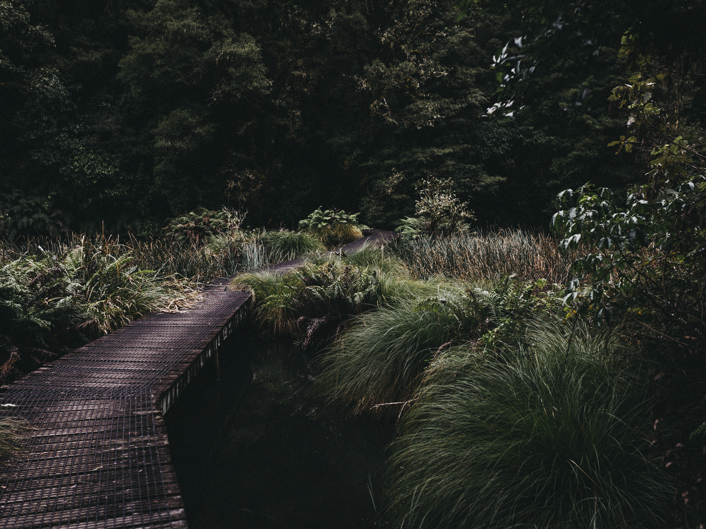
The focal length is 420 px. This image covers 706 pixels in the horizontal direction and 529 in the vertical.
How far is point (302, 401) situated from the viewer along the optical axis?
11.1ft

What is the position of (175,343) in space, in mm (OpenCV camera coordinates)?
(-1353, 602, 3134)

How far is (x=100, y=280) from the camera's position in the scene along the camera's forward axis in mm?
3896

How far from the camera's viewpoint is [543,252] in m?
5.54

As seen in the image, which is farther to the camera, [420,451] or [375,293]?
[375,293]

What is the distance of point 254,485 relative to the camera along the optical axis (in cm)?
239

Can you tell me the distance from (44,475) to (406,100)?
13710 millimetres

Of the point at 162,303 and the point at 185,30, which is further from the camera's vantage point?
the point at 185,30

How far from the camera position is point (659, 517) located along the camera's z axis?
151cm

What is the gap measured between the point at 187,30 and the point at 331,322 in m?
9.99

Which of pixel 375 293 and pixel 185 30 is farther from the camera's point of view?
pixel 185 30

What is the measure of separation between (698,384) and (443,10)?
15831 mm

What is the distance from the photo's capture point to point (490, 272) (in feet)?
16.6

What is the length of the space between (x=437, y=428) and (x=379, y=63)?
1194cm

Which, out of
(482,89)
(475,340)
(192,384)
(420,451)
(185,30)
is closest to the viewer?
(420,451)

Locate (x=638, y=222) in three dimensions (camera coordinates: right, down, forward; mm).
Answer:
(1040, -155, 1575)

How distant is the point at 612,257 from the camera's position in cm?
180

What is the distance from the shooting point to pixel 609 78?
13659mm

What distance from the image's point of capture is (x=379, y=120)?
13.3 metres

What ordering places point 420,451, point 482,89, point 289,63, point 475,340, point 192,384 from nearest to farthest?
1. point 420,451
2. point 475,340
3. point 192,384
4. point 289,63
5. point 482,89

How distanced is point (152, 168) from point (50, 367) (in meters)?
12.2

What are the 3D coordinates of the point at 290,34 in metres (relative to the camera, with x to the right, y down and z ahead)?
(-1.95, -7.06, 12.79)

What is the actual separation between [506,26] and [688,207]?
1636 centimetres
